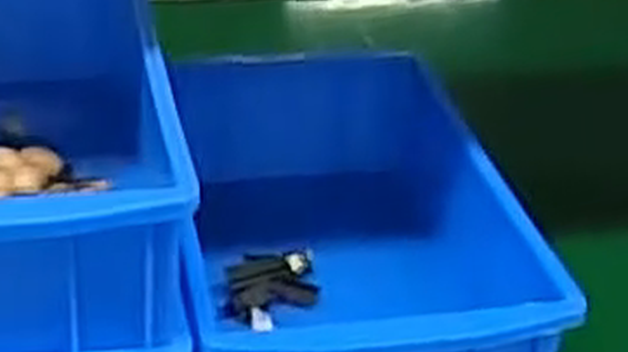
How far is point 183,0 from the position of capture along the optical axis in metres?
0.729

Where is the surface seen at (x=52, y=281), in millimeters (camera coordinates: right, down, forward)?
(-78, 31, 372)

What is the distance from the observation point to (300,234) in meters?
0.577

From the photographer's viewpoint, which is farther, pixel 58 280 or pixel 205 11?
pixel 205 11

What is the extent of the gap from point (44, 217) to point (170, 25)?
375mm

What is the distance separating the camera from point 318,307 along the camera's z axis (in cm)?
51.2

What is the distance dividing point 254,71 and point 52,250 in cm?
23.8

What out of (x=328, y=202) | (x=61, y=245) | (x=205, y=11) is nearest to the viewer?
(x=61, y=245)

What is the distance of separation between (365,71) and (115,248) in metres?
0.245

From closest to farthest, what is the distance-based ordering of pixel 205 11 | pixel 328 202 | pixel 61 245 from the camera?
pixel 61 245, pixel 328 202, pixel 205 11

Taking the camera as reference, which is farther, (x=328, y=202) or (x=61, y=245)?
(x=328, y=202)

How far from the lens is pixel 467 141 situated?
52.1cm

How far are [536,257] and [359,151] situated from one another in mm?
148

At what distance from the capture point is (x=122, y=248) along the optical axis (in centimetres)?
37.1

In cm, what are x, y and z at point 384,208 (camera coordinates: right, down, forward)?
(3.2, 1.5, 58.0)

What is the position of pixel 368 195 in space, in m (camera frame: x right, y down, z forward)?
(0.025, 0.009, 0.583)

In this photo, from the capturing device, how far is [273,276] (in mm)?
522

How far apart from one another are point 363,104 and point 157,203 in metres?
0.237

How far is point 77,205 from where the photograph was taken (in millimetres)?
370

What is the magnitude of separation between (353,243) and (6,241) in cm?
23.8

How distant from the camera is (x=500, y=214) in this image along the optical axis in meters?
0.485

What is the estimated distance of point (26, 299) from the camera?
374 mm
